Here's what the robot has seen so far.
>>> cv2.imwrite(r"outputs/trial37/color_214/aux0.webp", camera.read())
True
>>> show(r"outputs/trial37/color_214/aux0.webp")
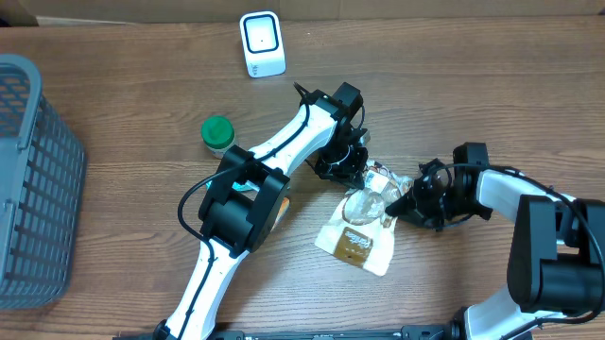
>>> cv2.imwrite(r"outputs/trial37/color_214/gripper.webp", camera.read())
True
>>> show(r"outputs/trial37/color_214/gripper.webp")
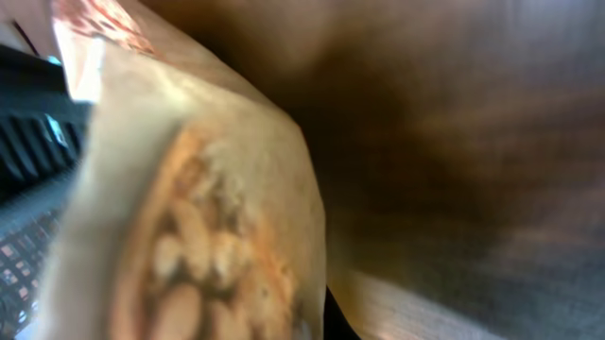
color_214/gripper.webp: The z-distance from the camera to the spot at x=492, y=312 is 7 centimeters.
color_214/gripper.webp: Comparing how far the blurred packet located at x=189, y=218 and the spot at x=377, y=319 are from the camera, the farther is the spot at x=377, y=319.
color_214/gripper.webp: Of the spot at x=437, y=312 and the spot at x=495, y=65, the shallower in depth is the spot at x=495, y=65.
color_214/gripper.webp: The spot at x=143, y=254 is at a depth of 5 centimeters.
